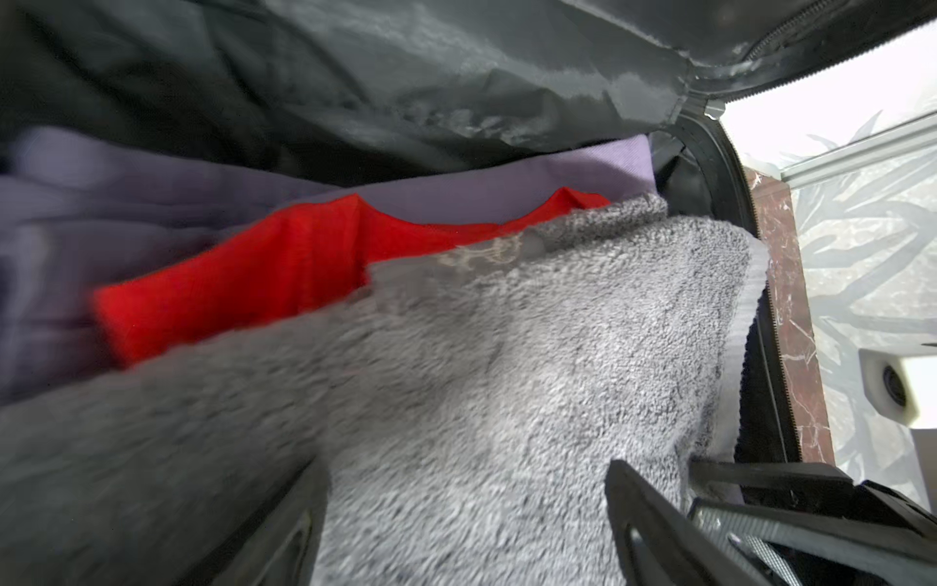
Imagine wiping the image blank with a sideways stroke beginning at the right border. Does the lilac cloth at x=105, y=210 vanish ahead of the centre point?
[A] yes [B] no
B
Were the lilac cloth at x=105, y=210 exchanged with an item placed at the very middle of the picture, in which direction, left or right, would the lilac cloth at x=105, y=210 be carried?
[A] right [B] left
A
